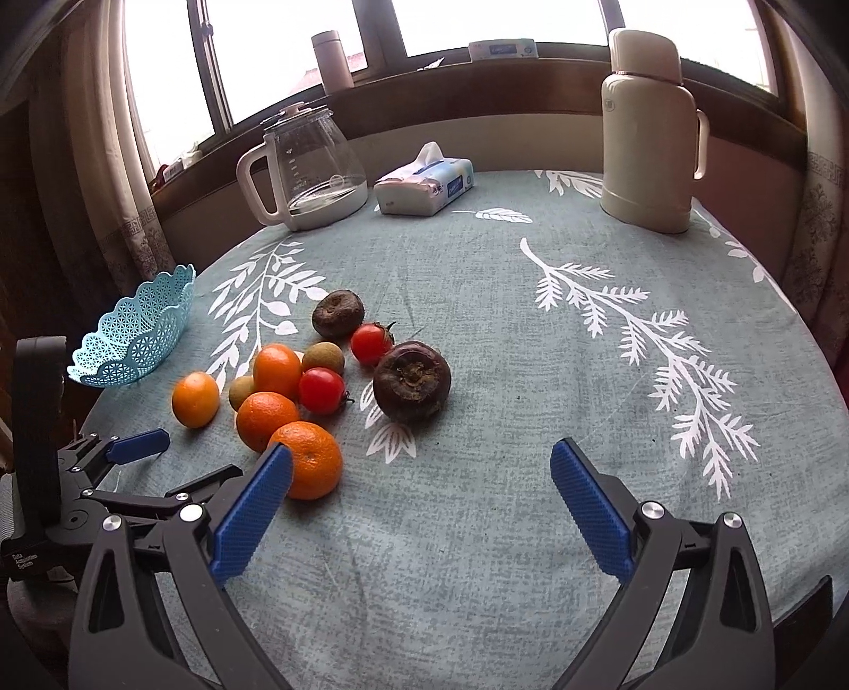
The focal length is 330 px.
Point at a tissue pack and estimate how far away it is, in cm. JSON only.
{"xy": [429, 183], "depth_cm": 37.9}
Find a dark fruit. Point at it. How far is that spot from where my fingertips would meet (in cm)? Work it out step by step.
Where the fingertips would meet: at (424, 440), depth: about 12.9 cm
Dark fruit: at (414, 377), depth: about 17.4 cm
Ahead = object depth - fingertip depth = 17.4 - 12.9 = 4.5 cm
Right of the fingertips: about -0.5 cm
Down from the fingertips: about -2.2 cm
Straight-line distance = sqrt(ahead^2 + right^2 + down^2) = sqrt(4.5^2 + (-0.5)^2 + (-2.2)^2) = 5.0 cm
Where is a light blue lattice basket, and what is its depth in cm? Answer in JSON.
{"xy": [154, 329], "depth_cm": 23.3}
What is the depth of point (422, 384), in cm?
17.3
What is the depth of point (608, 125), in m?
0.27
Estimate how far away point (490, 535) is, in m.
0.12
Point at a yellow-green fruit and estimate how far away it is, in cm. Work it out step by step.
Location: (325, 355)
Edges: (304, 355), (344, 359)
Size in the image = sqrt((344 - 304)^2 + (359 - 355)^2) = 40 px
Real size: about 2.7 cm
Depth = focal length * real size / size in the image = 330 * 2.7 / 40 = 22.3 cm
